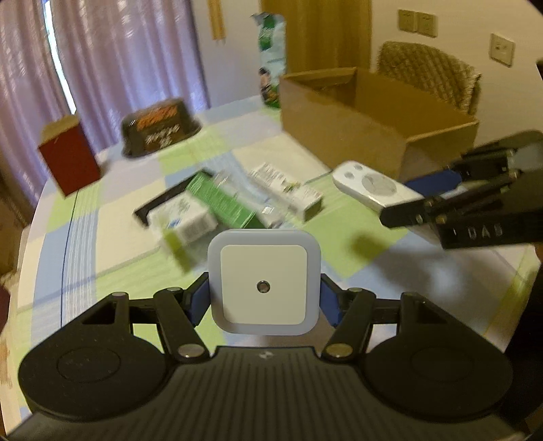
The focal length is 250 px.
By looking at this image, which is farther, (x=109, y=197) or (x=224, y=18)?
(x=224, y=18)

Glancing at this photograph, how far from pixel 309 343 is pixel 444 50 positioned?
95.6 cm

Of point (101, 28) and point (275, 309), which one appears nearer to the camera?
point (275, 309)

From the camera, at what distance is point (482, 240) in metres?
0.094

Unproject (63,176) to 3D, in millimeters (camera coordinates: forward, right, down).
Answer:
(422, -448, -88)

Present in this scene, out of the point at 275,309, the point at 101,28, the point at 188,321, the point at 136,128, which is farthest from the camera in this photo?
the point at 101,28

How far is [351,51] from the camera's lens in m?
0.810

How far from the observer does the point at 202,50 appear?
1.168 m

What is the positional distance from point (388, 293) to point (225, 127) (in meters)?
0.516

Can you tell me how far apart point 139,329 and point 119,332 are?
231 mm

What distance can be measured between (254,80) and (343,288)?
33.26 inches

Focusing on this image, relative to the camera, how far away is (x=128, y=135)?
503mm

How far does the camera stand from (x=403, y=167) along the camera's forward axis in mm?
261

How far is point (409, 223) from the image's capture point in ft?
0.510

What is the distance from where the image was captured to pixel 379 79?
454 millimetres

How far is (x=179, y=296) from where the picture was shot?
0.104 m

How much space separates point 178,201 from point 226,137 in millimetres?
267

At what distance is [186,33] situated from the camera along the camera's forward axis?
3.641 feet

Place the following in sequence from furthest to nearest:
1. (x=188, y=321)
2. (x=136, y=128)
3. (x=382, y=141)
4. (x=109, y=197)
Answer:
(x=136, y=128) > (x=109, y=197) > (x=382, y=141) > (x=188, y=321)

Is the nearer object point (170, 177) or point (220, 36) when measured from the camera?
point (170, 177)

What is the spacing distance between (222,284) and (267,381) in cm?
8.8

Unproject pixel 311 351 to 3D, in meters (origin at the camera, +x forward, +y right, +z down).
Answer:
(0.060, 0.012, 0.036)

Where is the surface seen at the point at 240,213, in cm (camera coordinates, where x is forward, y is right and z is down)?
(28.5, -2.8, -0.3)
